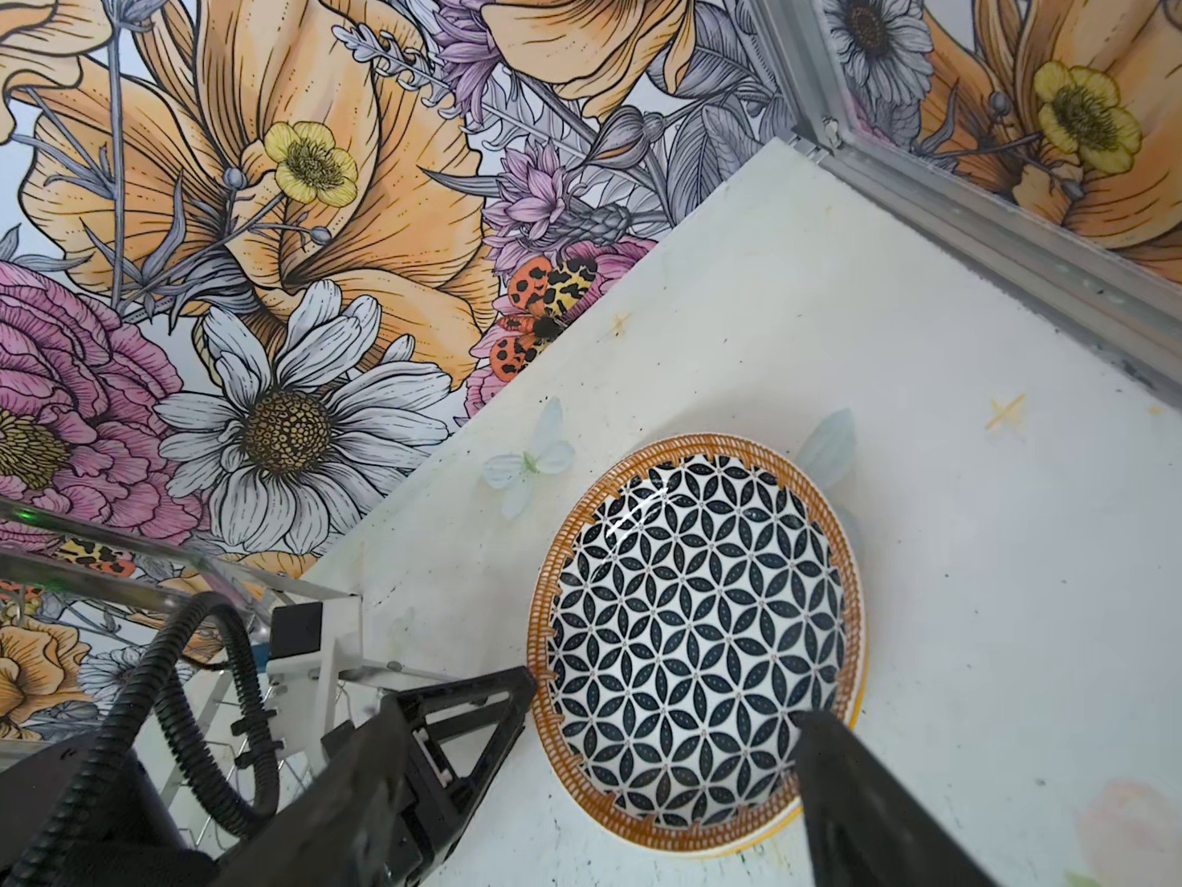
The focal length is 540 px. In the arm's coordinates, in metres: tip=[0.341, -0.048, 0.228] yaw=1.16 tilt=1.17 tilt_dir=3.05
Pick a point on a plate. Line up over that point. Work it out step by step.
Plate: at (698, 597)
Where the gripper would land: (889, 791)
Error right in the picture ≈ -0.076 m
Error up in the picture ≈ 0.094 m
Picture right, in the arm's axes = (cos(yaw), sin(yaw)) = (cos(1.16), sin(1.16)) = (0.399, 0.917)
Picture up, in the arm's axes = (-sin(yaw), cos(yaw)) = (-0.917, 0.399)
Move = error right × picture right + error up × picture up = -0.076 × (0.399, 0.917) + 0.094 × (-0.917, 0.399) = (-0.117, -0.032) m
Goal = tip + move = (0.341, -0.048) + (-0.117, -0.032) = (0.224, -0.080) m
Length of the move = √((-0.117)² + (-0.032)²) = 0.121 m
Lined up to begin with (within 0.02 m)? 0.121 ≥ 0.02, so no
